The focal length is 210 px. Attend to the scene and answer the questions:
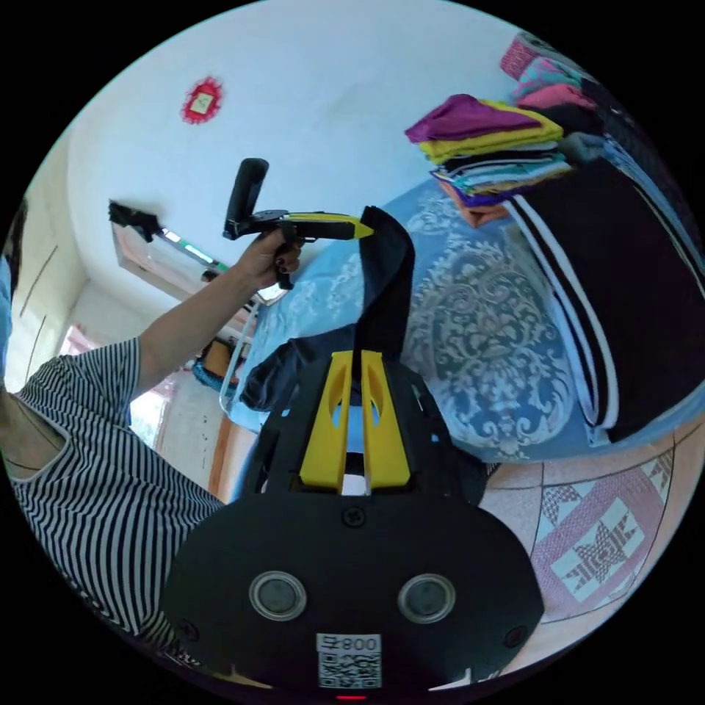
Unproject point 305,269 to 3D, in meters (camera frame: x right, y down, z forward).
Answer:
(-0.378, -0.669, 1.446)

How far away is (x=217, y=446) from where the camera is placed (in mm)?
3255

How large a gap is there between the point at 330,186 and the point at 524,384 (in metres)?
1.318

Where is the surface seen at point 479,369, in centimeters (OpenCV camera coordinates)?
(24.8, 2.0, 37.1)

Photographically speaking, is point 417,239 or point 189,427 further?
point 189,427

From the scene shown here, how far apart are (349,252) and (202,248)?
1519 millimetres

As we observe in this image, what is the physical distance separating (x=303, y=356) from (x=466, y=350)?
0.651 meters

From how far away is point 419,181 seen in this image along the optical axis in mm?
849

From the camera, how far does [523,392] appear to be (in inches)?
11.51

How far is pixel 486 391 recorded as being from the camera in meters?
0.343

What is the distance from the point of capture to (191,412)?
10.089 ft

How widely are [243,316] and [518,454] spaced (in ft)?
10.052

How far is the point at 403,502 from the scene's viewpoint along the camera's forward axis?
48 mm

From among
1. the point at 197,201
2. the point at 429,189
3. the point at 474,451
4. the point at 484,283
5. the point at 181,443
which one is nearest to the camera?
the point at 474,451

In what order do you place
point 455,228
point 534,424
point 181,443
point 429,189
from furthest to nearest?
point 181,443 → point 429,189 → point 455,228 → point 534,424

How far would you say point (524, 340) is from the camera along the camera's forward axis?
324 mm

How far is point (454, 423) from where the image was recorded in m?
0.359

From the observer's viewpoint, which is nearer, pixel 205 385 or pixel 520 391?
pixel 520 391

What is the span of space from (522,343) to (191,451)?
15.039 feet

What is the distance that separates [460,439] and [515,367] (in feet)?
0.568

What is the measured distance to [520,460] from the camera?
28.3 cm

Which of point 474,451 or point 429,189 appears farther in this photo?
point 429,189

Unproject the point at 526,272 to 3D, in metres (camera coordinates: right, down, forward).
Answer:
(0.368, -0.187, 0.331)
